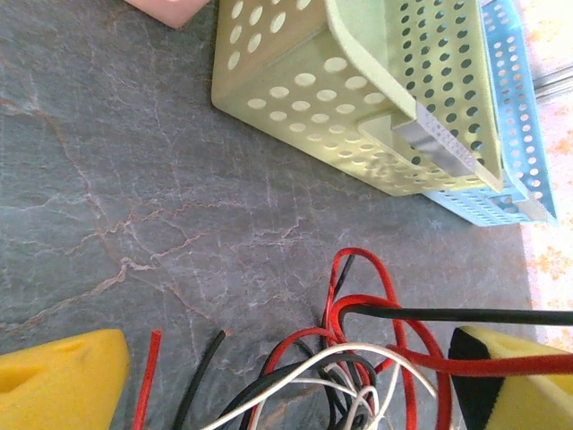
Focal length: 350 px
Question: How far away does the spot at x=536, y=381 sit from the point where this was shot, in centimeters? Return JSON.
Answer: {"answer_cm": 6.3}

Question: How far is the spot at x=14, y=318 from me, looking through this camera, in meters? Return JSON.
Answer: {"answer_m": 0.112}

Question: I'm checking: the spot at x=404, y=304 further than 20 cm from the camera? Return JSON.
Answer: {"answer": true}

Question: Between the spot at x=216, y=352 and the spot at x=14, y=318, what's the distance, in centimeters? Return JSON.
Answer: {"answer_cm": 7.9}

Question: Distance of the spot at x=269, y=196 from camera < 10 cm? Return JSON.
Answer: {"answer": false}

